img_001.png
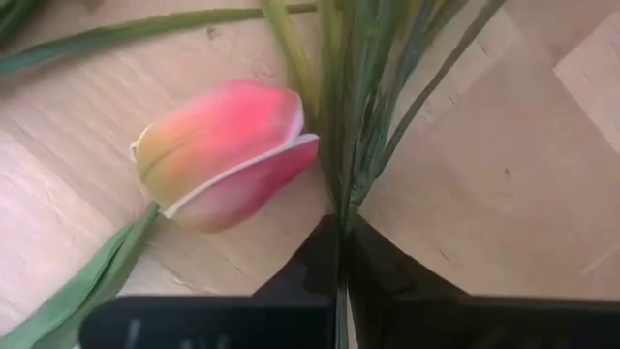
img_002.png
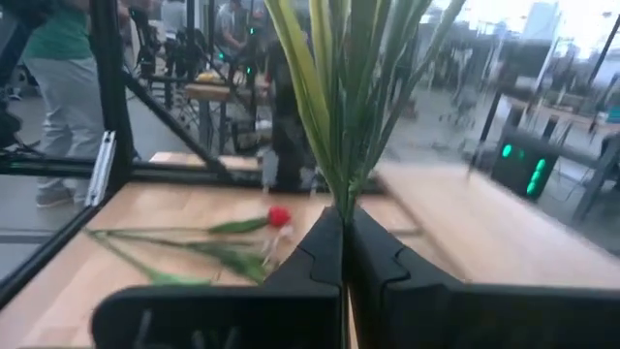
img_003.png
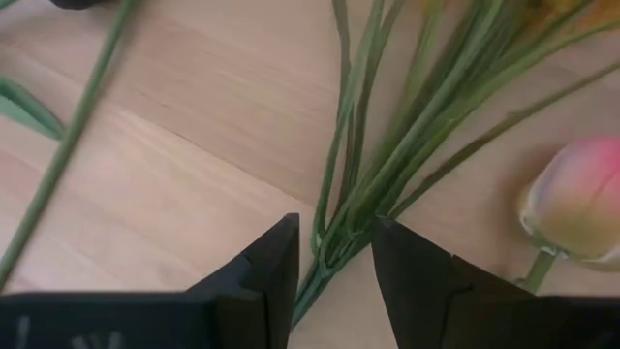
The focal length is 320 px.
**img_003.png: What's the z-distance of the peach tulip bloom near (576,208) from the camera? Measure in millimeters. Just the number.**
95

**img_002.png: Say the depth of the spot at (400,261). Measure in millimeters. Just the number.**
68

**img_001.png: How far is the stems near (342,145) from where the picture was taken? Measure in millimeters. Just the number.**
101

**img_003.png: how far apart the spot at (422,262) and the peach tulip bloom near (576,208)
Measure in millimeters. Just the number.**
64

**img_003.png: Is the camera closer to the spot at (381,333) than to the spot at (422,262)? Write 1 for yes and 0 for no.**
0

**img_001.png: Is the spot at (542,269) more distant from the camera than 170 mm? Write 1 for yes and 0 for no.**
0

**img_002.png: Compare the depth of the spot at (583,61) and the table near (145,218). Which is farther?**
spot at (583,61)

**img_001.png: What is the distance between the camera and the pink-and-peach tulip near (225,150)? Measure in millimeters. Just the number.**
67

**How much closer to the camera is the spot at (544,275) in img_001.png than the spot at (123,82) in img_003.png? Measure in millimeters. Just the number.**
29

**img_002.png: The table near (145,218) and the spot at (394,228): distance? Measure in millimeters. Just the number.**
463

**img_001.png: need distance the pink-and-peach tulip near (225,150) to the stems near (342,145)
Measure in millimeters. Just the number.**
45

